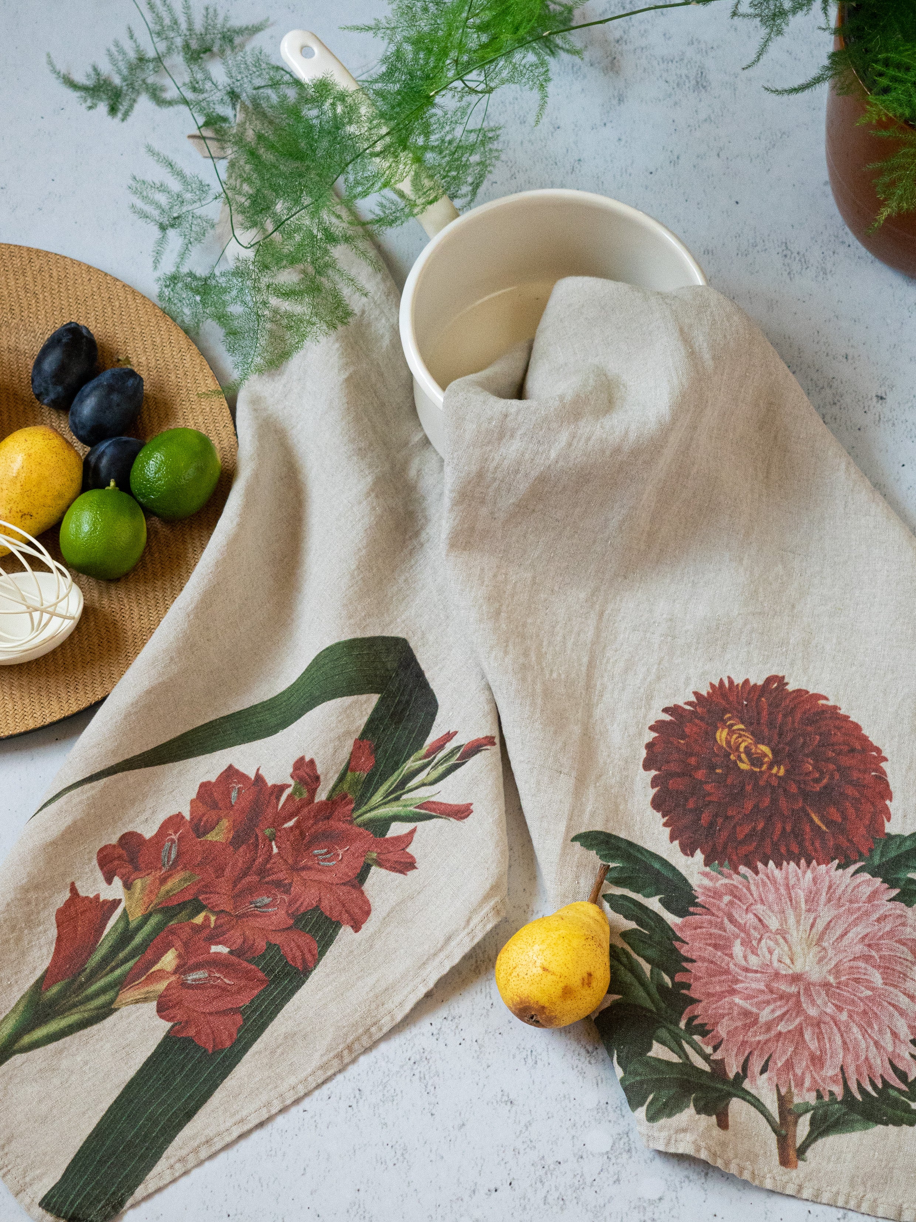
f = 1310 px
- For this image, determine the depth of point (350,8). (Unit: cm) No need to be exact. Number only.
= 85
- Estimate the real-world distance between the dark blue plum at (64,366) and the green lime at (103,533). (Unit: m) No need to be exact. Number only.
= 0.11
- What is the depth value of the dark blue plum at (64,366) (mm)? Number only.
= 720
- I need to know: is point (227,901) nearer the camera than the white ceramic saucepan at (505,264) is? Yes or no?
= yes
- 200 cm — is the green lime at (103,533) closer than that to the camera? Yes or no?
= yes
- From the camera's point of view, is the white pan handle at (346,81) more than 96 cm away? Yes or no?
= no
